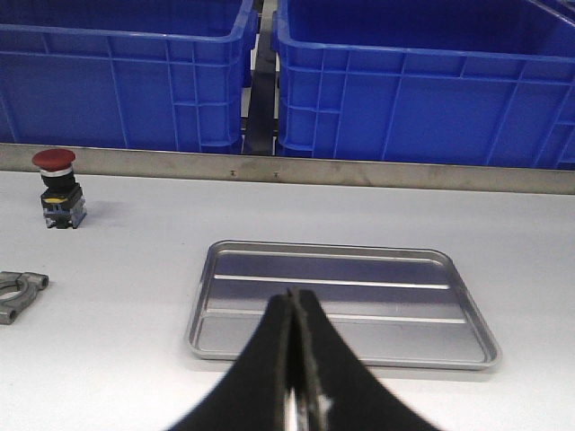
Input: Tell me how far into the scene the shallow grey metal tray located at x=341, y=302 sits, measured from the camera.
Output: The estimated depth of the shallow grey metal tray located at x=341, y=302 from the camera is 37.4 cm.
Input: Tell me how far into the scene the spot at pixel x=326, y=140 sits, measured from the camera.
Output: The estimated depth of the spot at pixel x=326, y=140 from the camera is 54.1 cm.
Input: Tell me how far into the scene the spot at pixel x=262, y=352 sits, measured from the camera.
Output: The estimated depth of the spot at pixel x=262, y=352 from the camera is 8.4 cm.
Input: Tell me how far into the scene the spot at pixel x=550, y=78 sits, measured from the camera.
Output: The estimated depth of the spot at pixel x=550, y=78 from the camera is 49.1 cm.
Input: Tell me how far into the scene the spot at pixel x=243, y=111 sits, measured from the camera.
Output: The estimated depth of the spot at pixel x=243, y=111 from the camera is 64.3 cm.
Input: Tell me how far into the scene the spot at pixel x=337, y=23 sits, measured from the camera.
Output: The estimated depth of the spot at pixel x=337, y=23 from the camera is 72.9 cm.
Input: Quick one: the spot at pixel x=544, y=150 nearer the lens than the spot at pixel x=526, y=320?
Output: no
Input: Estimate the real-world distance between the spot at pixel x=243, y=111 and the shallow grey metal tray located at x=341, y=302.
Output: The Euclidean distance from the spot at pixel x=243, y=111 to the shallow grey metal tray located at x=341, y=302 measures 36.5 cm.
